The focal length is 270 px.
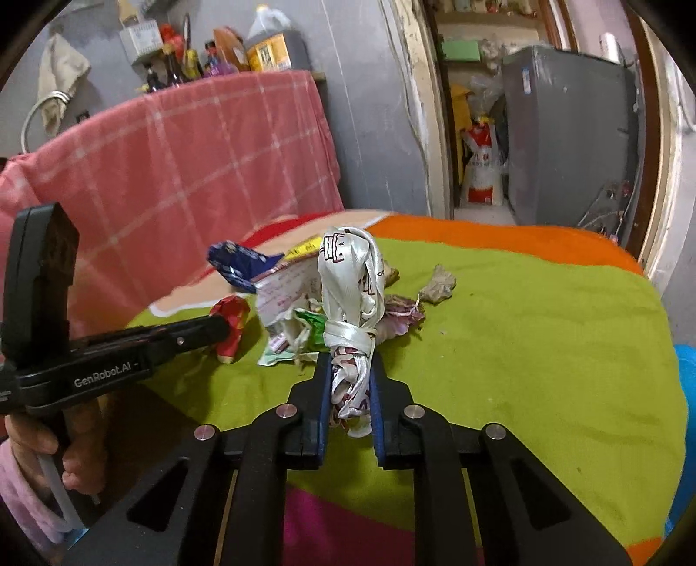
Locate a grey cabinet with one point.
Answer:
(566,144)

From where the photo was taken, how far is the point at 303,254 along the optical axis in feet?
0.582

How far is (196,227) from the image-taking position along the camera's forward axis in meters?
0.302

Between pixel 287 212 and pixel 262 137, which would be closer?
pixel 262 137

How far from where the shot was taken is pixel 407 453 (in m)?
0.062

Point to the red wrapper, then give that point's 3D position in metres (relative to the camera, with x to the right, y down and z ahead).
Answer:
[233,318], at (-0.079, 0.020, 0.175)

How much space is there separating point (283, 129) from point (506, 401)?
49.1 cm

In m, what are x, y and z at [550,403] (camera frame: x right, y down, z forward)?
(0.106, 0.058, 0.098)

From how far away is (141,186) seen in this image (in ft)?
0.712

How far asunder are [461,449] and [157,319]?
0.271m

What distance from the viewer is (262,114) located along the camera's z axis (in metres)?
0.355

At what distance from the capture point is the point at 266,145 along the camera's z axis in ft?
1.246

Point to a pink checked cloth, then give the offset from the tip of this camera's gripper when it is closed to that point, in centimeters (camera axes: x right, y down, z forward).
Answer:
[196,166], offset (-19.3, -19.6, 14.9)

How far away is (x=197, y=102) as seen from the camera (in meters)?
0.247

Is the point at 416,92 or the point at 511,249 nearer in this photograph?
the point at 511,249

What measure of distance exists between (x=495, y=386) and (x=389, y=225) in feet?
0.651

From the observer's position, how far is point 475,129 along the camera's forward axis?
1135 millimetres

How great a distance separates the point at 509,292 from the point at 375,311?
118 millimetres

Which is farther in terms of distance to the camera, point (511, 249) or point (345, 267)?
point (511, 249)

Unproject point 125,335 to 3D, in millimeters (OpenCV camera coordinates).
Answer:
(-160, 33, 144)
